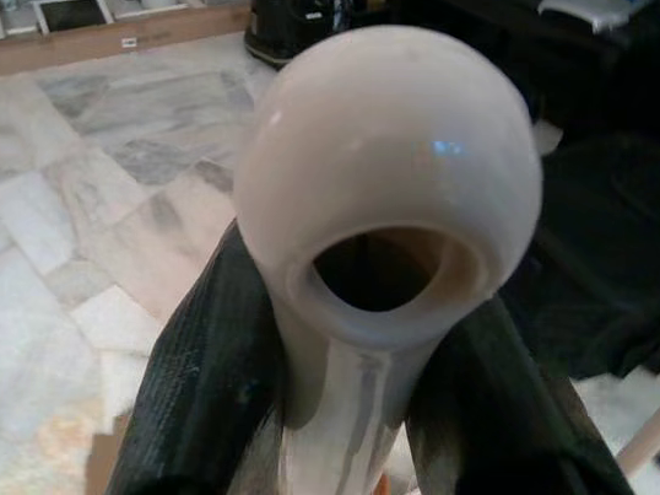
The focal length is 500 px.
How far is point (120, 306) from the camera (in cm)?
100.1
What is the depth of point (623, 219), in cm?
92.1
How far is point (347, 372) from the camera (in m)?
0.062
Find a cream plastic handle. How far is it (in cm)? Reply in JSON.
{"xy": [349, 123], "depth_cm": 5.0}
